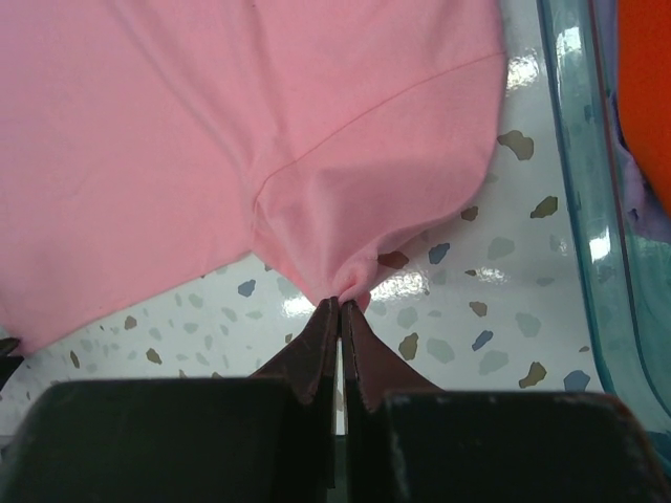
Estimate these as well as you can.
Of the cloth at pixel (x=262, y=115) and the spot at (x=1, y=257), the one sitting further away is the spot at (x=1, y=257).
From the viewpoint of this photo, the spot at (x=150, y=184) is 32.8 cm away.
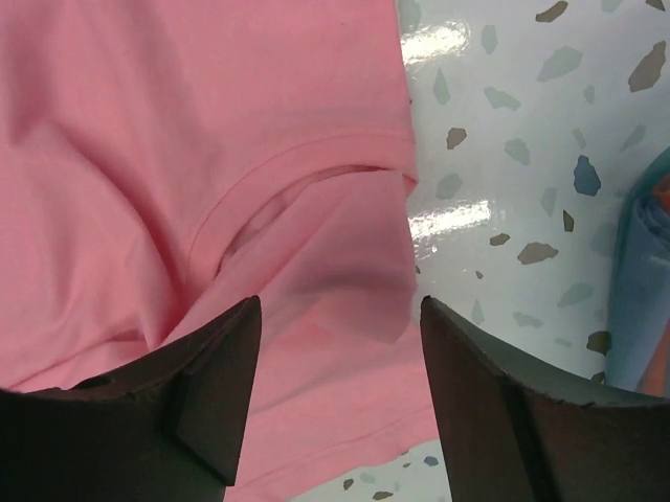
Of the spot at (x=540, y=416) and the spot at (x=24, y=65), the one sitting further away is the spot at (x=24, y=65).
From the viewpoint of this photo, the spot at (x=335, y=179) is 19.3 cm away.
